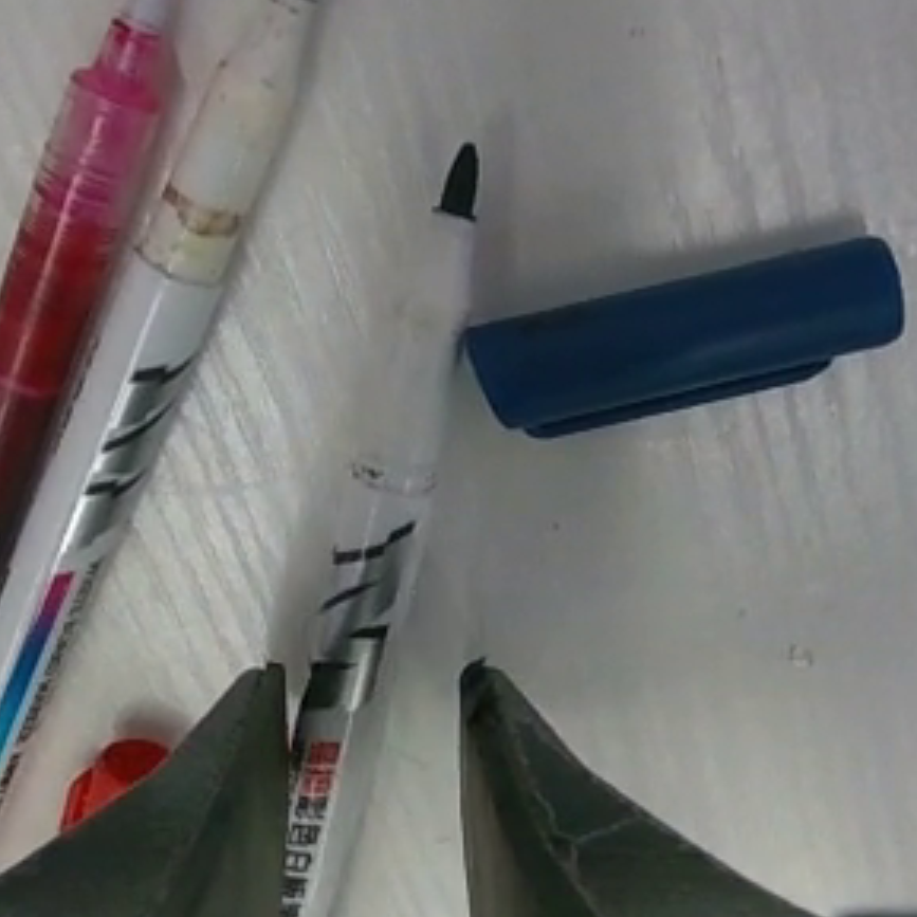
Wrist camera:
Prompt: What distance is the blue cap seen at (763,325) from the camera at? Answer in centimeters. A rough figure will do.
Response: The blue cap seen at (763,325) sits about 12 centimeters away.

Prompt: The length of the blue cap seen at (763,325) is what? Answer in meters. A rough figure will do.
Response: I make the blue cap seen at (763,325) about 0.04 meters.

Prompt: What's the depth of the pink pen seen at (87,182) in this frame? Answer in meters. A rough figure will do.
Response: Depth: 0.12 meters.

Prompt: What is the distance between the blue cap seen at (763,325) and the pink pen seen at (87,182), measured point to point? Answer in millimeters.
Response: Best guess: 68 millimeters.

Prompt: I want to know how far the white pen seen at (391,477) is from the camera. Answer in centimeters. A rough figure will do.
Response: 13 centimeters, roughly.

